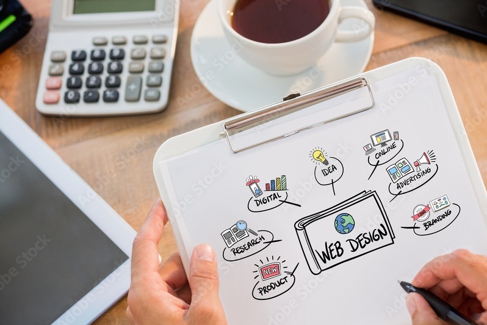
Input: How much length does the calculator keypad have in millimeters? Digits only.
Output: 106
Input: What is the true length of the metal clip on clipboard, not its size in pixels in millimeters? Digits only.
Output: 111
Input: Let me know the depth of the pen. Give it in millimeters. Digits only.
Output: 435
